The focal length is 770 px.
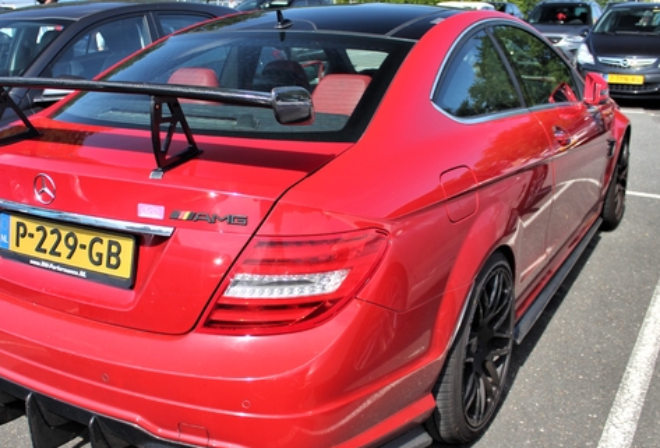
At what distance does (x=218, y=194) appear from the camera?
82.2 inches

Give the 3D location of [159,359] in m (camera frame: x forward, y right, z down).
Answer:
(2.10, -0.47, 0.37)

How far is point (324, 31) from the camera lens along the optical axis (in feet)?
10.0

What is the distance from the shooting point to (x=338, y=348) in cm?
205

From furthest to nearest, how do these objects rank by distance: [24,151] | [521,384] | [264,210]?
[521,384] → [24,151] → [264,210]

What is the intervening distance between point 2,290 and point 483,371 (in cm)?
176

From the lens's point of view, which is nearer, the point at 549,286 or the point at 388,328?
the point at 388,328

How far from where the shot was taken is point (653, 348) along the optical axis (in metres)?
3.80

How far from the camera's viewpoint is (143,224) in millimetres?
2125

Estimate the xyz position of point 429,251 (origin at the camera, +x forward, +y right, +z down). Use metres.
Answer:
(2.33, 0.30, 0.08)

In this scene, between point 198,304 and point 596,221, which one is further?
point 596,221

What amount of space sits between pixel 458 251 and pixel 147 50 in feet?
5.66

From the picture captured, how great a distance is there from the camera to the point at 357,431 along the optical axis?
7.23 feet

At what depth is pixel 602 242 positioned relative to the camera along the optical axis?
5467 millimetres

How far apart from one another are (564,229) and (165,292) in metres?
2.41

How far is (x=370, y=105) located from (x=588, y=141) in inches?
78.4

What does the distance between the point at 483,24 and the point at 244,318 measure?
76.9 inches

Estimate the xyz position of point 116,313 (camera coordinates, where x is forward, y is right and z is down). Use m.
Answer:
(2.19, -0.62, 0.26)

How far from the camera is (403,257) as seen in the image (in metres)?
2.20

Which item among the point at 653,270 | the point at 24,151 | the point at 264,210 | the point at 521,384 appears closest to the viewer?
the point at 264,210

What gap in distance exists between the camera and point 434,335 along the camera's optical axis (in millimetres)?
2429

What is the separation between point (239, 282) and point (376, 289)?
14.7 inches

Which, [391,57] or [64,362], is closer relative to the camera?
[64,362]
